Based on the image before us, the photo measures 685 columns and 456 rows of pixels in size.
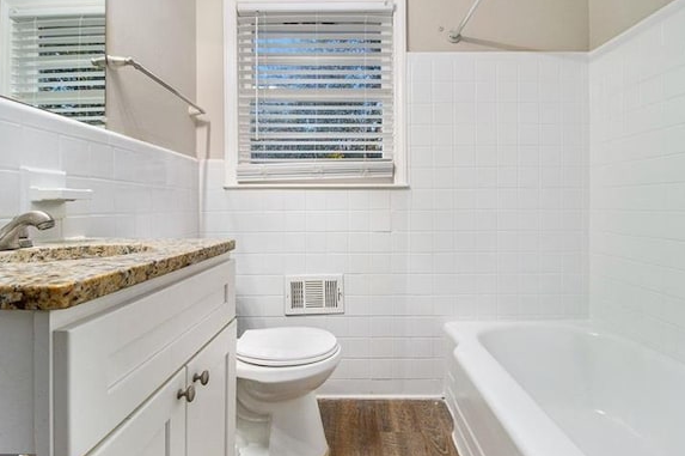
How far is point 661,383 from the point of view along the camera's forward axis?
1439 millimetres

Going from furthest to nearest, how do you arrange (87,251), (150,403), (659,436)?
(659,436) → (87,251) → (150,403)

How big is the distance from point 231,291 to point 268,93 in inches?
50.8

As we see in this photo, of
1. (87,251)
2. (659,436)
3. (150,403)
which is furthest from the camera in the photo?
(659,436)

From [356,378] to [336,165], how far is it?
1122 mm

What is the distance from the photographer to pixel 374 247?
6.45ft

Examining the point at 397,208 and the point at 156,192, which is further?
the point at 397,208

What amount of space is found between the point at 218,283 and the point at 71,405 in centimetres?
52

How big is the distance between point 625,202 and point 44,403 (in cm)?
208

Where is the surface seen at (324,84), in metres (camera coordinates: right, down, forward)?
(-0.10, -0.76, 2.00)

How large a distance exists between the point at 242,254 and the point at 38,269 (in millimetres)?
1445

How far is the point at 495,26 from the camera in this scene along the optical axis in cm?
196

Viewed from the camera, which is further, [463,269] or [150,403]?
[463,269]

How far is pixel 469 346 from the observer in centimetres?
161

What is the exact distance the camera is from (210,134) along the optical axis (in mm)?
2009

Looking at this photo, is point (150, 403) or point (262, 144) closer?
point (150, 403)

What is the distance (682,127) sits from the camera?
4.58 feet

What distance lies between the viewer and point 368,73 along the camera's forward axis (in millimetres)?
1994

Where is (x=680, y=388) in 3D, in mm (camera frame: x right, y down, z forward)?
(1221, 578, 1361)

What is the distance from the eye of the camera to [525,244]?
1.96m

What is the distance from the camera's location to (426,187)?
1.96 metres

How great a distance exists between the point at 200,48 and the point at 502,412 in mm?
2113

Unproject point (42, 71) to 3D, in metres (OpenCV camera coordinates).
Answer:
(-0.79, -0.41, 1.00)
